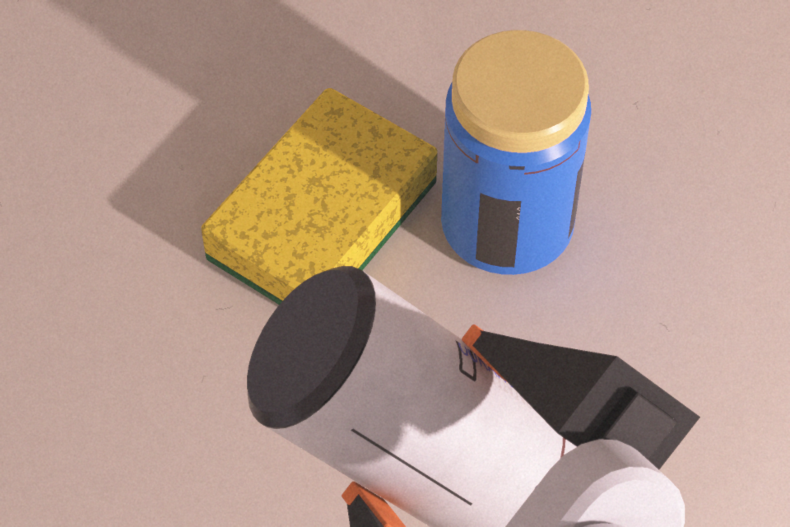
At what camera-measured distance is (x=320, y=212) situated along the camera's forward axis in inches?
36.98

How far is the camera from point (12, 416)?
0.91 m

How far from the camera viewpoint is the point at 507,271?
0.94 metres

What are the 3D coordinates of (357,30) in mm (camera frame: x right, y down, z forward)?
(-21, -129, 1039)

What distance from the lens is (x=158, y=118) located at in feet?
3.30

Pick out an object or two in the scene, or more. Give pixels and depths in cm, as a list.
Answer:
- sponge (320, 198): 94.4 cm
- jar (513, 151): 86.1 cm

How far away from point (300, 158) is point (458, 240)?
92 millimetres

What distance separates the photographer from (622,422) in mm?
604

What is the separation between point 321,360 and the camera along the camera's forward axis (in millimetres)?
654

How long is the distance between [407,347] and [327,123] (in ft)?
1.08

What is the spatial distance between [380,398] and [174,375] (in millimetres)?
290

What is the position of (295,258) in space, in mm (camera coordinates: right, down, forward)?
(-49, -2, 925)

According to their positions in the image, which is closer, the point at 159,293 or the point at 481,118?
the point at 481,118

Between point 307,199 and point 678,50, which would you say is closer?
point 307,199

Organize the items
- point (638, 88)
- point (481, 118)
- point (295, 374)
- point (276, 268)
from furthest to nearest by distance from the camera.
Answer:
point (638, 88)
point (276, 268)
point (481, 118)
point (295, 374)

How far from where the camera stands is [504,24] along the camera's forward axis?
1041 millimetres

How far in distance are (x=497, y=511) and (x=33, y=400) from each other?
31.2cm

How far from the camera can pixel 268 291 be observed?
0.94 meters
